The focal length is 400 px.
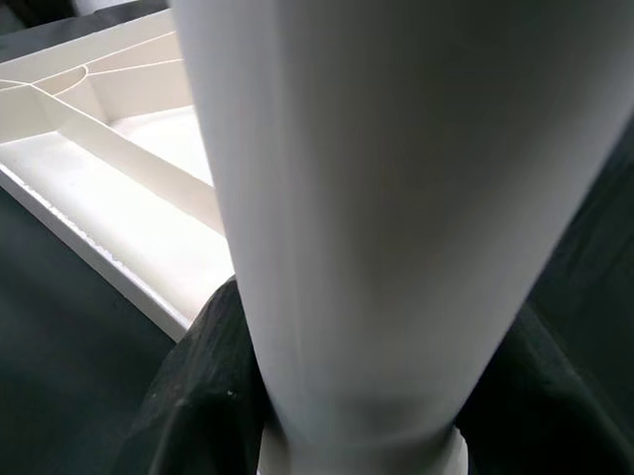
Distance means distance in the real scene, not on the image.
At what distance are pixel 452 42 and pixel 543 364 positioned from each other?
4.6cm

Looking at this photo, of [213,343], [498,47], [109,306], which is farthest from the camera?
[109,306]

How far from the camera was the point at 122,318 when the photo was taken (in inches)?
6.29

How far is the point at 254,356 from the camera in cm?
6.2

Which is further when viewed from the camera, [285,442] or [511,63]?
[285,442]

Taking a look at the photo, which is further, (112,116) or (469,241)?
(112,116)

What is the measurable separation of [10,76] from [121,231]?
6.51 inches

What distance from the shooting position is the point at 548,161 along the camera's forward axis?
0.047 metres

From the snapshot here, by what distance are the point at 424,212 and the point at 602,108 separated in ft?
0.075

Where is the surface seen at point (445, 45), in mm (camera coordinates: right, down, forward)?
(13, -19, 40)

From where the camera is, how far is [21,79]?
0.269 metres

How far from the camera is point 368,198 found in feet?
0.163

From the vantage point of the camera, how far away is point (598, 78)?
43 millimetres

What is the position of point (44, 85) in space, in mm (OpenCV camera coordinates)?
(-185, -100, 269)

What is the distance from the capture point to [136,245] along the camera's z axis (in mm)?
185

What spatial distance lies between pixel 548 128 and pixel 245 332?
0.050 m

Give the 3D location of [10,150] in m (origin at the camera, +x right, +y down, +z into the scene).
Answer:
(-0.202, -0.054, 0.262)

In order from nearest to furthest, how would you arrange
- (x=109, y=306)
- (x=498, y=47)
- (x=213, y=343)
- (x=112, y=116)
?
1. (x=498, y=47)
2. (x=213, y=343)
3. (x=109, y=306)
4. (x=112, y=116)

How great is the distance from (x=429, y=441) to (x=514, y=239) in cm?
3.4

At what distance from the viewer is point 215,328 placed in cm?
6.3

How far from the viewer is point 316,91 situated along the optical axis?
1.77 inches

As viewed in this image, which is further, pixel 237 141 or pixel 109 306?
pixel 109 306

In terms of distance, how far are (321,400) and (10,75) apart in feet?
1.047
